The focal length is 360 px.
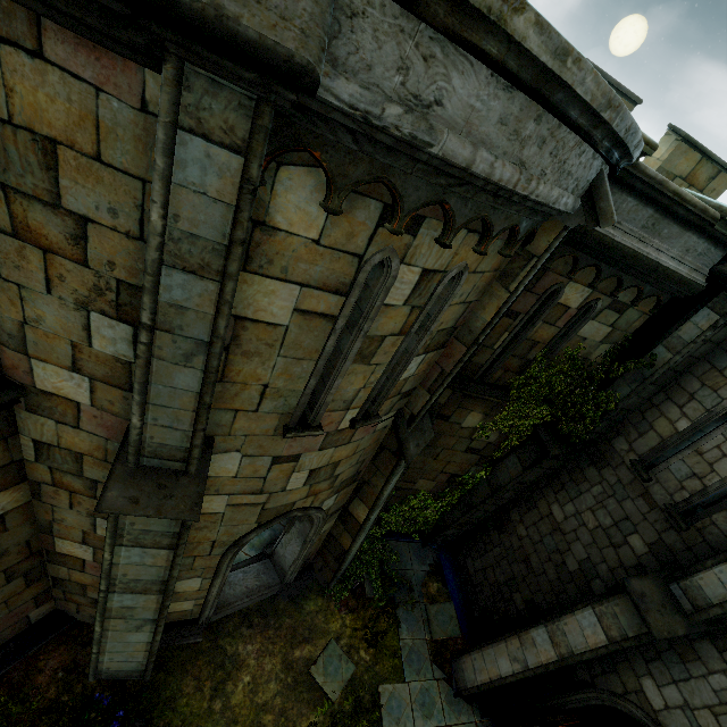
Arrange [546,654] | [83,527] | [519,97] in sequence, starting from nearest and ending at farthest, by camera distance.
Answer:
[519,97] < [83,527] < [546,654]

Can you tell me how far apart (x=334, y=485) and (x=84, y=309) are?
464 cm

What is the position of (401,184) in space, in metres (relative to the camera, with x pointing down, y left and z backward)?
(-1.35, -0.29, -2.74)

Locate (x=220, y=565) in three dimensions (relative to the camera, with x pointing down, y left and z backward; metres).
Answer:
(3.43, 2.43, -6.19)

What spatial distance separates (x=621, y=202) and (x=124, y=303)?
22.2 feet

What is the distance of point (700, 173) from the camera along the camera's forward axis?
909 centimetres

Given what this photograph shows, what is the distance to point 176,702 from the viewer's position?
6.82 metres

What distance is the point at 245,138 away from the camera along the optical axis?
2.12m

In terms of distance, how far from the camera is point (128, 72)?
213 centimetres

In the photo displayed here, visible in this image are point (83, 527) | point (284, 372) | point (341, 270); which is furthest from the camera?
point (83, 527)

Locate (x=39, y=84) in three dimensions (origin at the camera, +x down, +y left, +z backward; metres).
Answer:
(-1.70, 1.98, -2.22)

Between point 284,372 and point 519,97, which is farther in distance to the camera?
point 284,372

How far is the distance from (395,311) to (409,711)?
30.5 feet

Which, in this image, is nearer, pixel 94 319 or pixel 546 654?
pixel 94 319

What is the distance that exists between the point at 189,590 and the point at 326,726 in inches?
159

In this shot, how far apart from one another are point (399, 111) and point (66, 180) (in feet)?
7.64

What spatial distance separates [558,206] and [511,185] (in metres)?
0.95

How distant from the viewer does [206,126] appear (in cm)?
206

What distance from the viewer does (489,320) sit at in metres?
4.95

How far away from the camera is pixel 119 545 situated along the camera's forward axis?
451 cm

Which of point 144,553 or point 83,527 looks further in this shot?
point 83,527

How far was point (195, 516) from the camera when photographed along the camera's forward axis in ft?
13.7

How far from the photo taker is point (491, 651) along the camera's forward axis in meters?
8.19
